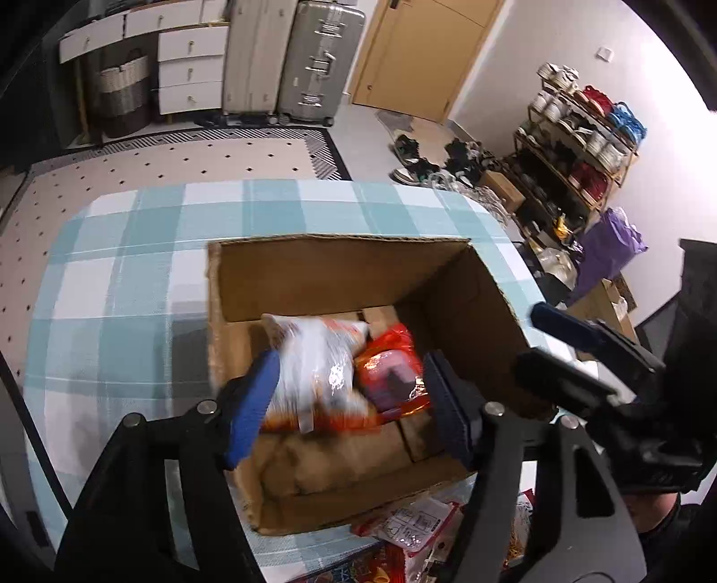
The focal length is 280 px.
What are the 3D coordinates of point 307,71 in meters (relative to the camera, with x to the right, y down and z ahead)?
(-0.223, -1.063, 1.090)

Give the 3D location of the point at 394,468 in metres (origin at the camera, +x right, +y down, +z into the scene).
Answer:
(0.034, 0.149, 0.180)

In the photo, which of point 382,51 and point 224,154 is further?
point 382,51

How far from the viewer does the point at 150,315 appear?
0.662 feet

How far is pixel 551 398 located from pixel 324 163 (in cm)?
126.6

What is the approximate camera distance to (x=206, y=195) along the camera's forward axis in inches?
11.76

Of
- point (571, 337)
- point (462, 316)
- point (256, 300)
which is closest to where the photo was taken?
point (571, 337)

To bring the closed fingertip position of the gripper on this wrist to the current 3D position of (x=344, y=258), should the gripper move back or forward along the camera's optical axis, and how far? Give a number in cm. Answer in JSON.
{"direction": "forward", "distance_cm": 5.3}

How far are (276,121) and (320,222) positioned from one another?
1.307 m

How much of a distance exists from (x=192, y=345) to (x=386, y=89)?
7.313 ft

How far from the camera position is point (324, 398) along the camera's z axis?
0.162m

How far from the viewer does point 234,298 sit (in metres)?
0.188

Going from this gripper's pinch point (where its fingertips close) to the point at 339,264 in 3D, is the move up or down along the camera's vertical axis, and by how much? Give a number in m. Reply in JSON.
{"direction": "up", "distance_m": 0.046}

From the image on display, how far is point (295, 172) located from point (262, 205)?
864 millimetres

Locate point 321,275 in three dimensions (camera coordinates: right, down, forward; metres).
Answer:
(-0.021, -0.004, 0.193)

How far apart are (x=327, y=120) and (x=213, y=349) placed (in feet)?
5.240

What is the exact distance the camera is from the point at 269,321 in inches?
7.08

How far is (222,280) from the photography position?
16.7 cm

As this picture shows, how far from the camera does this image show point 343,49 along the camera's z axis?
1.026 m

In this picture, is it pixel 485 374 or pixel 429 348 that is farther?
pixel 429 348

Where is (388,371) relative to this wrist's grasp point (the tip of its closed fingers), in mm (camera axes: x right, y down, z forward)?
(27, 30, 59)

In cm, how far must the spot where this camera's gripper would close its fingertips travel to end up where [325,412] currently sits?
6.0

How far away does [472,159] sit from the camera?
4.945 feet

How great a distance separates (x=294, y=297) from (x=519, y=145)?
1951 millimetres

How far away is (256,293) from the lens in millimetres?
191

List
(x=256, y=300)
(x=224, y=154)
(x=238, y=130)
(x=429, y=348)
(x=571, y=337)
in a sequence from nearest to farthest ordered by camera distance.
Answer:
(x=571, y=337) → (x=256, y=300) → (x=429, y=348) → (x=224, y=154) → (x=238, y=130)

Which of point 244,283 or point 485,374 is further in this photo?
point 485,374
